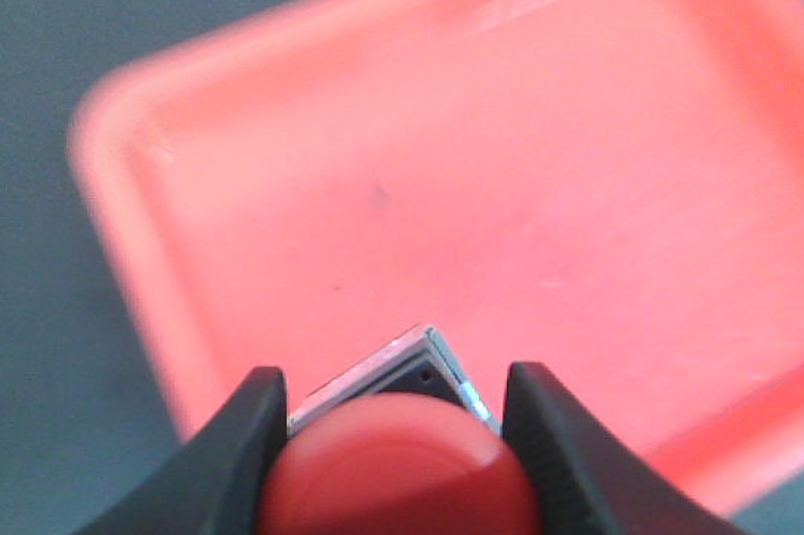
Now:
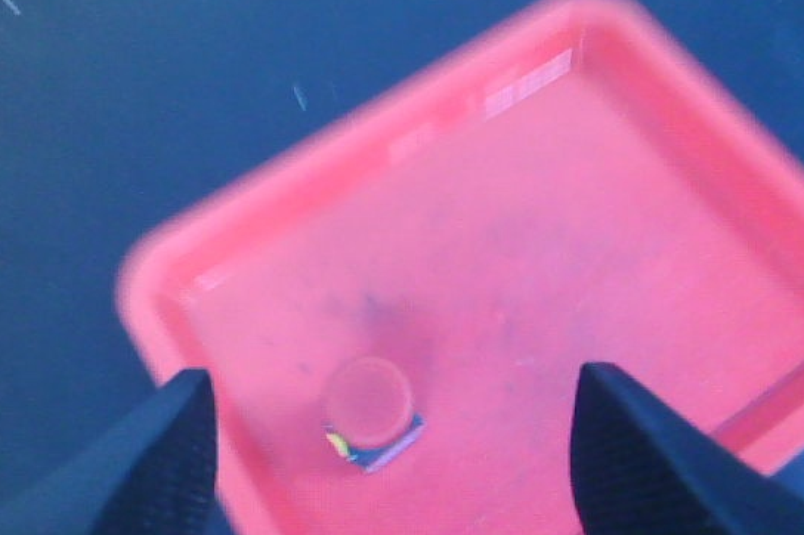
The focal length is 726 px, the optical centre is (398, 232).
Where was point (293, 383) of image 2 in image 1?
[279, 272]
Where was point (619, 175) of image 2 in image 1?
[686, 87]
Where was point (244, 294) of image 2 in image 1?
[232, 162]
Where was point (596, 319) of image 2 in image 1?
[638, 248]
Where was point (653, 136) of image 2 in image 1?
[731, 48]
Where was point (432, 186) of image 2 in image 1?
[468, 69]
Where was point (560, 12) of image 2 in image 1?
out of view
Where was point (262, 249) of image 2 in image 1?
[259, 111]
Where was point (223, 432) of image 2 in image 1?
[193, 316]
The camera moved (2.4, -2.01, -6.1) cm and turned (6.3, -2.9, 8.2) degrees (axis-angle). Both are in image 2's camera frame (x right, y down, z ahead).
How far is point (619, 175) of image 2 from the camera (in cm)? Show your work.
Same point in image 1: (686, 87)
Lens distortion: small
Without the rotation = (686, 87) rotated by (-6.3, 2.9, -8.2) degrees = (705, 124)
Shift in x = 705 - 619 = 86 px
Pixels from centre = 705 - 398 = 307 px
Depth = (focal length * move right - pixels from centre * move ahead) / shift = (726 * 2.4 - 307 * (-6.1)) / 86 = (1742.4 - (-1872.7)) / 86 = 3615.1 / 86 = 42.0 cm
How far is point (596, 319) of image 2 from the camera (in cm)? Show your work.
Same point in image 1: (638, 248)
Lens distortion: small
Without the rotation = (638, 248) rotated by (-6.3, 2.9, -8.2) degrees = (687, 291)
Shift in x = 687 - 596 = 91 px
Pixels from centre = 687 - 398 = 289 px
Depth = (focal length * move right - pixels from centre * move ahead) / shift = (726 * 2.4 - 289 * (-6.1)) / 91 = (1742.4 - (-1762.9)) / 91 = 3505.3 / 91 = 38.5 cm
